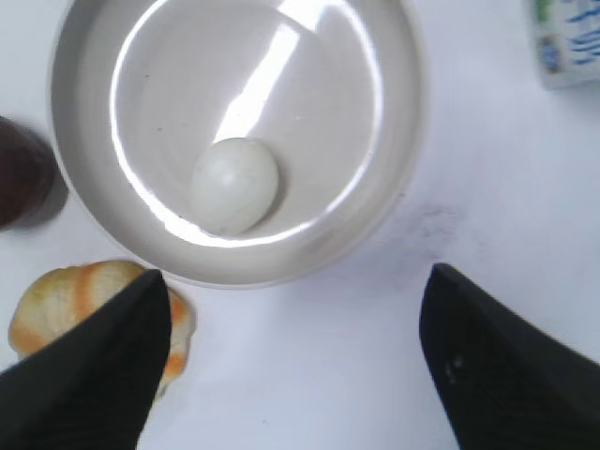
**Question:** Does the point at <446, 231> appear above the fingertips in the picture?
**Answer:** yes

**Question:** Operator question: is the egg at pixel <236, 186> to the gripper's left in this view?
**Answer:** yes

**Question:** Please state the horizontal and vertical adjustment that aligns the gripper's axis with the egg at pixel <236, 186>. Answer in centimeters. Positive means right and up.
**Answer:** [-3.1, -2.2]

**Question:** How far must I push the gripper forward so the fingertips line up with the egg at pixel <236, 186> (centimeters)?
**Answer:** 14.0

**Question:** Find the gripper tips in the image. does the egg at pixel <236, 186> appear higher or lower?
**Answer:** higher

